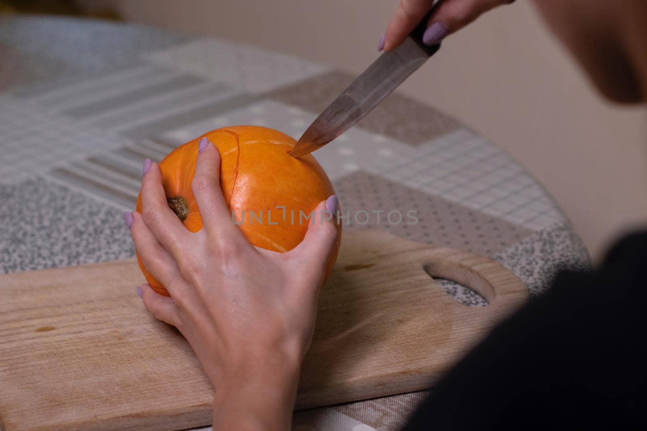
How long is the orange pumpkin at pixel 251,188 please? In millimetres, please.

148 mm.

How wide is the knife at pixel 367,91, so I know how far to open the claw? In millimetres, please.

25 mm.

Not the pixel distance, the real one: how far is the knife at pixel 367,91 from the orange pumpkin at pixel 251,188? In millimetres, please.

115 mm.

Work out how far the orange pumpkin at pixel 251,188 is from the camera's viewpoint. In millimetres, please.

788 mm.

